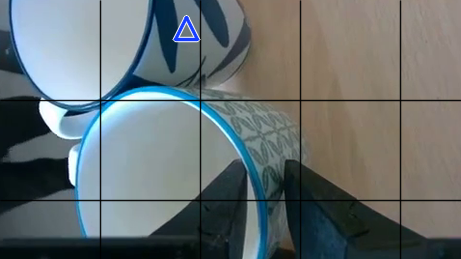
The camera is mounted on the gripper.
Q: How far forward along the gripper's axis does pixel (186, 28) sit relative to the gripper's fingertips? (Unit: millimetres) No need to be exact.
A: 28 mm
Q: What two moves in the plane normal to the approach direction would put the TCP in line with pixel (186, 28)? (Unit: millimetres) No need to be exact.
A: left by 30 mm, up by 47 mm
